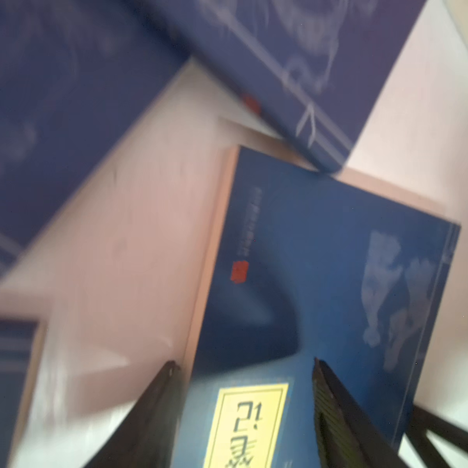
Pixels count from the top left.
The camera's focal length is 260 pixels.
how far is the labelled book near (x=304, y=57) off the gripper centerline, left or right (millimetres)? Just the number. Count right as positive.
18
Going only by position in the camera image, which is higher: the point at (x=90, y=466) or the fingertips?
the fingertips
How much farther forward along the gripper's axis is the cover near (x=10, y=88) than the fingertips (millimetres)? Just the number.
6
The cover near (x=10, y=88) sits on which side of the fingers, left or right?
left
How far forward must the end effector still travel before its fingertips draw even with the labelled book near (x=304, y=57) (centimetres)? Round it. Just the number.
3
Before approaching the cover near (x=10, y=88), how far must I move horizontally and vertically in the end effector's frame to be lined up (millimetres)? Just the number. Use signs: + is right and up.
-55, 88
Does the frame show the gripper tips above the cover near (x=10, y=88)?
no
